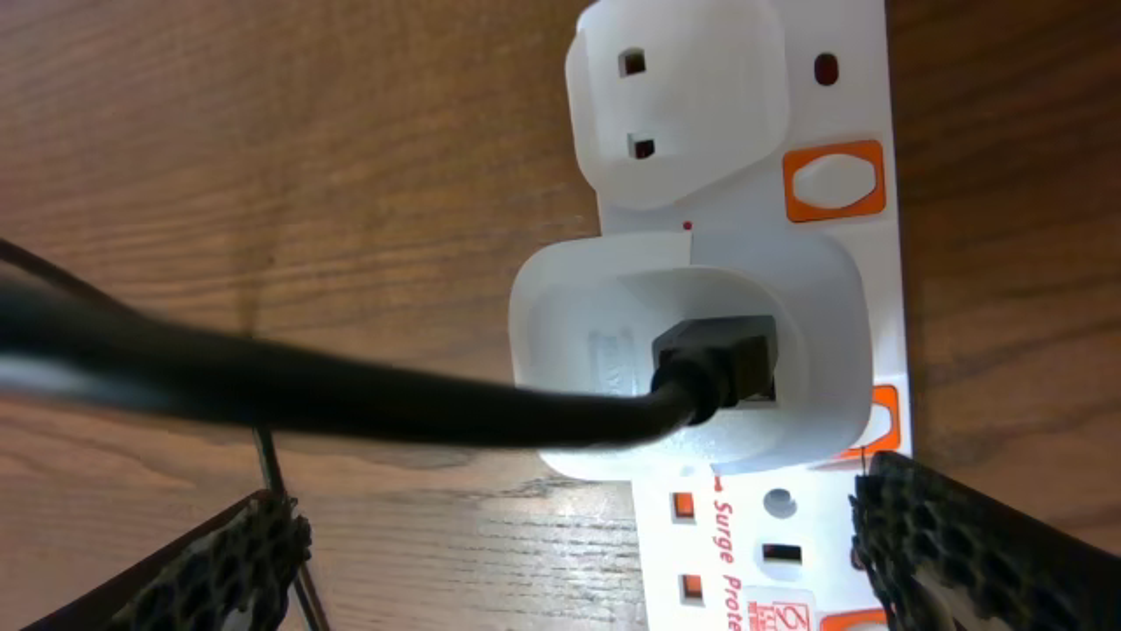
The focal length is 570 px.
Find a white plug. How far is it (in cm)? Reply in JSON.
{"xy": [675, 63], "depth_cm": 12.5}
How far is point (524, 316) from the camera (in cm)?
11.7
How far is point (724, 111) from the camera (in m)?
0.123
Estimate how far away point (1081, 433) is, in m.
0.134
